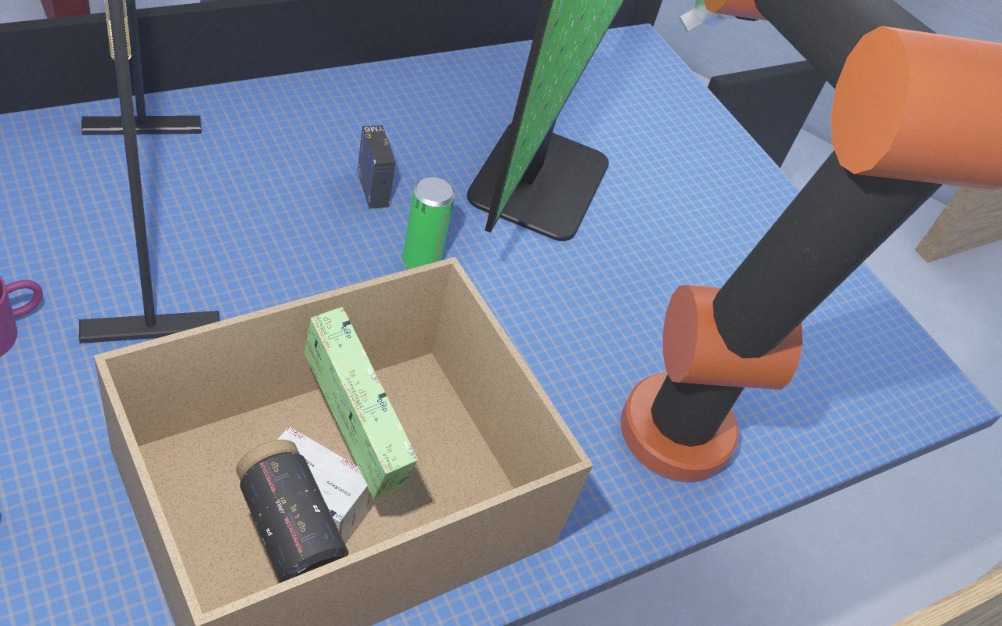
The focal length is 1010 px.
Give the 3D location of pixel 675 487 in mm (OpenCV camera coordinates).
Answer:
(210, 211, 1213)

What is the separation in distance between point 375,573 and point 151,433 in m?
0.335

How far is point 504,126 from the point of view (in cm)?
159.7

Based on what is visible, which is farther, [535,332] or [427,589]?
[535,332]

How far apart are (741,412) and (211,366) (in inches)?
26.31

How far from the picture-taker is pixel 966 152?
2.405 ft

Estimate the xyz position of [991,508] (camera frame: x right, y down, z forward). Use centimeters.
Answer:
(119.1, 47.4, 244.8)

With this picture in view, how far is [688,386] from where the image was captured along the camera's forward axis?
3.755 ft

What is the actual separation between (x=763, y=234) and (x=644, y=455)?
0.501 metres

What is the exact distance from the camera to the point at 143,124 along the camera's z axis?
1426 mm

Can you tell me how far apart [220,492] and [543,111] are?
0.586 metres

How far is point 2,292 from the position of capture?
1.148m

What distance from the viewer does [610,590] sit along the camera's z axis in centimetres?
211.2

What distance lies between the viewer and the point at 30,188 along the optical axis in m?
1.324

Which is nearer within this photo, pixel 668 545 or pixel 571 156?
pixel 668 545

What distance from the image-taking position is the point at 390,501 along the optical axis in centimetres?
112.4

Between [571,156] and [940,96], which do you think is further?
[571,156]
